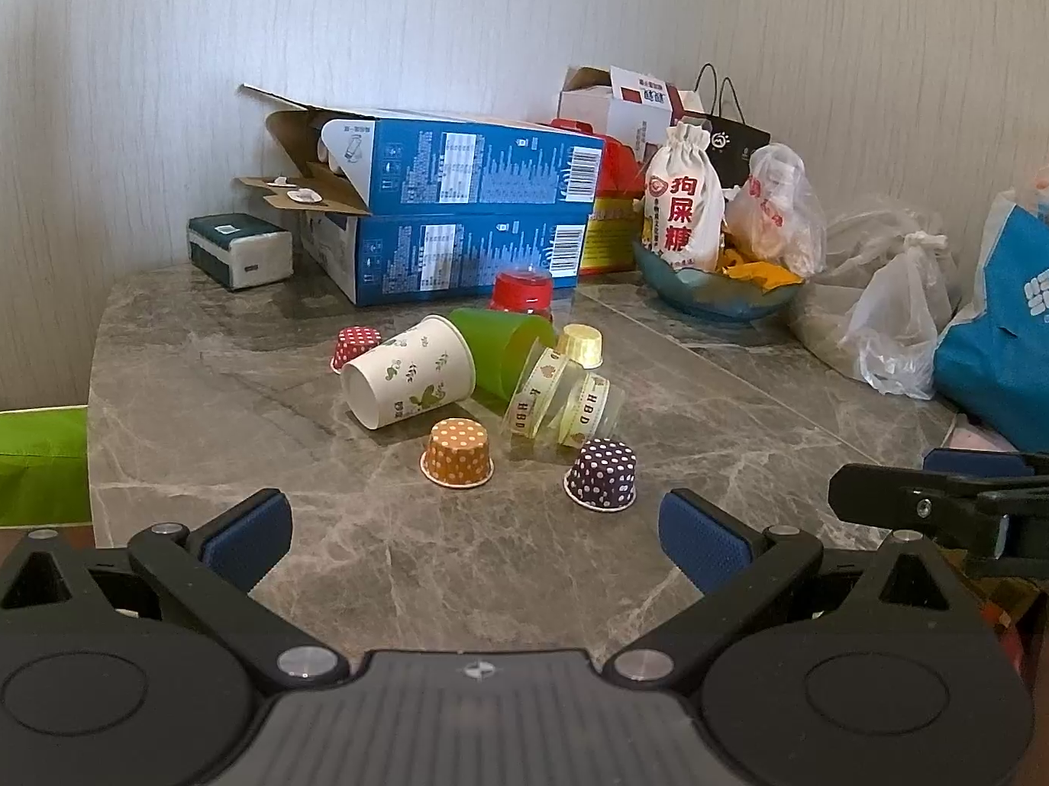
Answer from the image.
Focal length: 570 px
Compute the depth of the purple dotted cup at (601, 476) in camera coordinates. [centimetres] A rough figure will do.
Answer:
around 36 centimetres
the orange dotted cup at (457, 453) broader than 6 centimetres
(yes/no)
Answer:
no
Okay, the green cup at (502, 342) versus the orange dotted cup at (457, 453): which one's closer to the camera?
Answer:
the orange dotted cup
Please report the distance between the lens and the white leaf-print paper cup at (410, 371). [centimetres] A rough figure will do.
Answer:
around 41 centimetres
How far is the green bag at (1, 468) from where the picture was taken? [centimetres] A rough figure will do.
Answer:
around 33 centimetres
